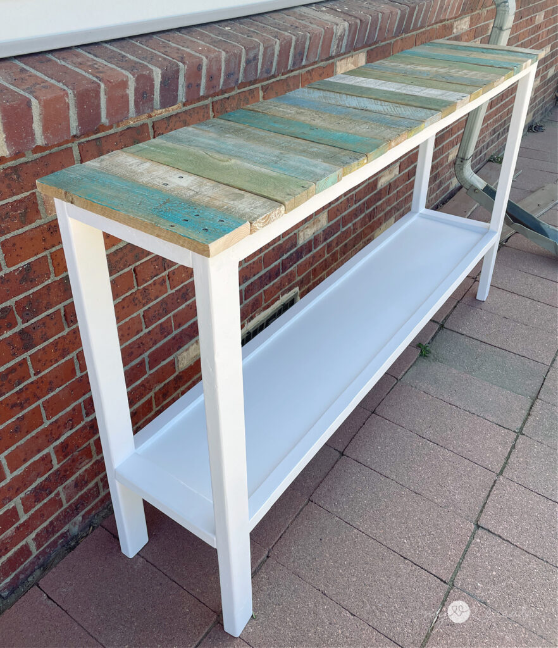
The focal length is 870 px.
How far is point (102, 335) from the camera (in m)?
1.725
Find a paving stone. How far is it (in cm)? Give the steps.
Location: (395, 516)
Edge pixels: (326, 478), (460, 554)
Span in pixels = √((460 − 326)² + (554 − 478)²) = 154 px
Real span ≈ 37.9 cm
Distance from the camera = focal length × real span / span in pixels = 870 × 37.9 / 154 = 214.1 cm
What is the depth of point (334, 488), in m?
2.196
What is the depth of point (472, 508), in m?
2.141
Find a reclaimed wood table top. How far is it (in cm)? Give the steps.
Location: (282, 145)
Edge pixels: (52, 195), (538, 52)
Span in pixels = √((538 − 52)² + (195 − 52)²) = 507 px
Real span ≈ 99.5 cm
Distance from the camera = focal length × real span / span in pixels = 870 × 99.5 / 507 = 170.7 cm
